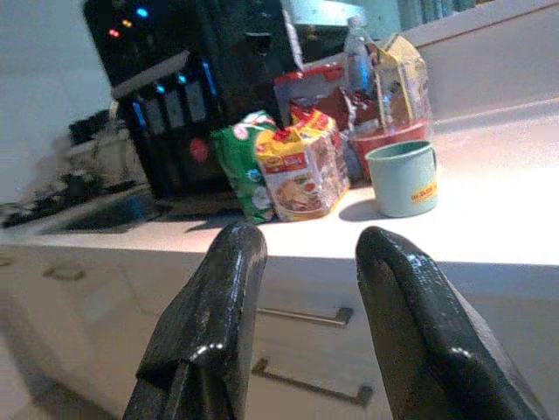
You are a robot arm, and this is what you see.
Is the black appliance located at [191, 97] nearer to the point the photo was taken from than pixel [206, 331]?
no

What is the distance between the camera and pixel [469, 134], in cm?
Roughly 73.2 cm.

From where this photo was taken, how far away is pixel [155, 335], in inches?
Roughly 2.6 in from the viewpoint.

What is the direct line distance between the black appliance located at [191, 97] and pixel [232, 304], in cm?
Estimated: 61.5 cm.

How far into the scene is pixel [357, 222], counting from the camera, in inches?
Looks like 18.1 in.

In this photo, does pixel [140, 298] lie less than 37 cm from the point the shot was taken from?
no

